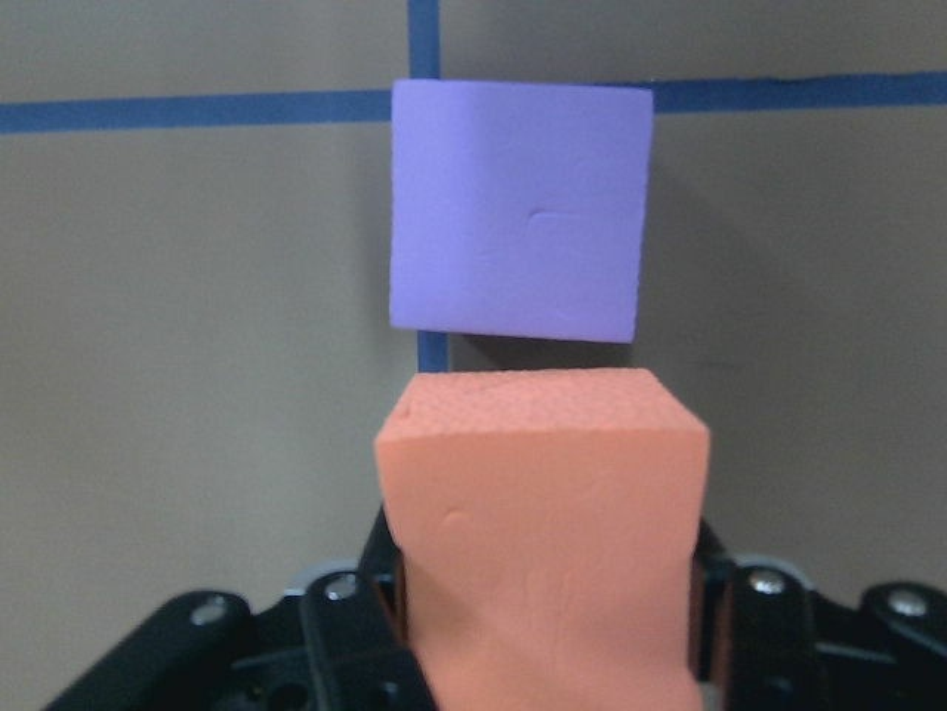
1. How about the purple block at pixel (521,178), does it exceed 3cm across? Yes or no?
yes
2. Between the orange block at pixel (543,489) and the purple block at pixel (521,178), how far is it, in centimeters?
approx. 7.3cm
